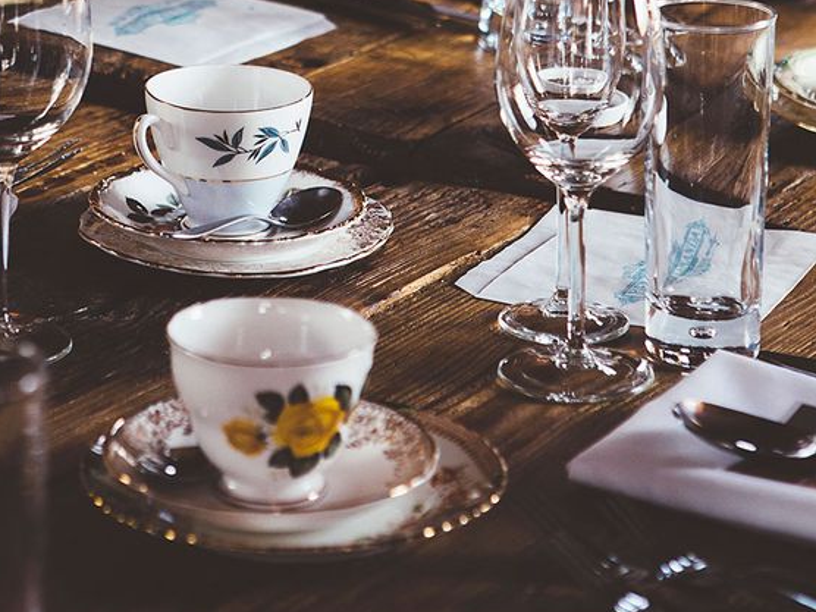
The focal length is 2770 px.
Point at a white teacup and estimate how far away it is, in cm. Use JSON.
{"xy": [270, 389], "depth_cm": 103.8}
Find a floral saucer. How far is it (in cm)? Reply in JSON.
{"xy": [344, 521], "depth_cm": 105.4}
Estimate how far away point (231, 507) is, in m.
1.060
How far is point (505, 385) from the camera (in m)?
1.196
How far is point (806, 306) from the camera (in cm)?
128.0
